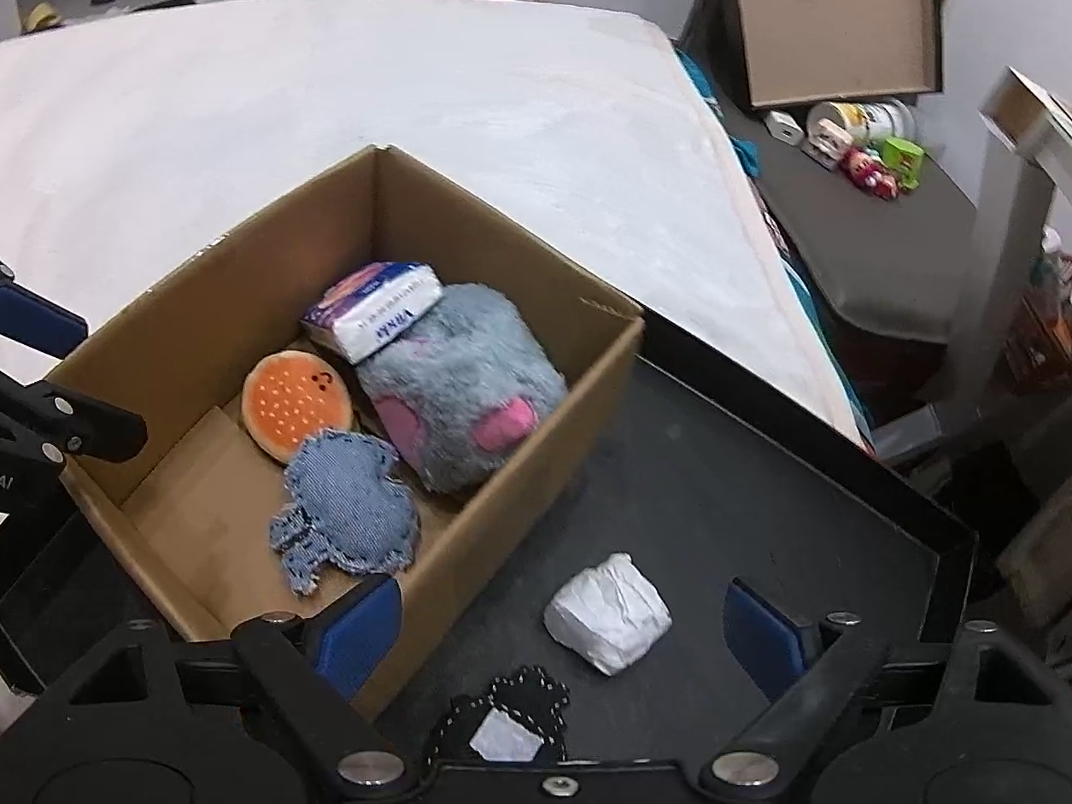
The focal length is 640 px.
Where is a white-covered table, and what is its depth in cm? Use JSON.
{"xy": [287, 89], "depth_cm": 45.0}
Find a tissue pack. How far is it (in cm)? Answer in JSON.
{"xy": [382, 309], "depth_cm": 25.7}
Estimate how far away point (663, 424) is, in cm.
34.8
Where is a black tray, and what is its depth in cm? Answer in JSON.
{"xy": [758, 482], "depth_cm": 34.1}
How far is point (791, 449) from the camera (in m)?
0.35
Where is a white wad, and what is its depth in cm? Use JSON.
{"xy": [609, 620], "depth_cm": 25.9}
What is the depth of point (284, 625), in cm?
9.1
